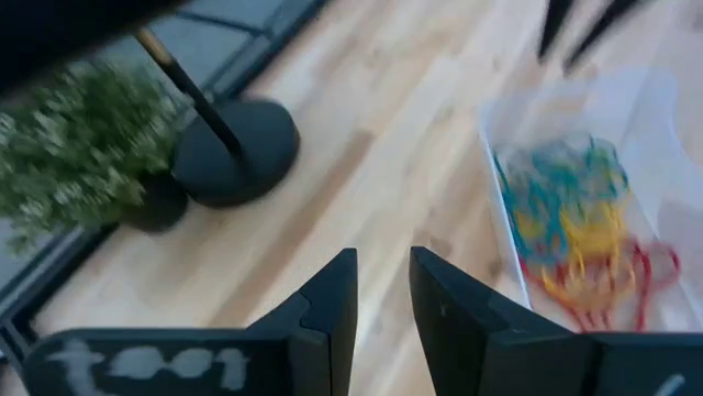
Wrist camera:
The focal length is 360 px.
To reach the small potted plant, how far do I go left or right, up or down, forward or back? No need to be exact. Left: 21 centimeters, up: 1 centimeter, forward: 17 centimeters
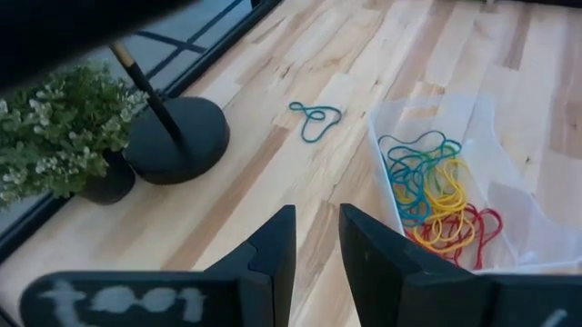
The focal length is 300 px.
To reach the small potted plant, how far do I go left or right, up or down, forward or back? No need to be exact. Left: 21 centimeters, up: 1 centimeter, forward: 17 centimeters
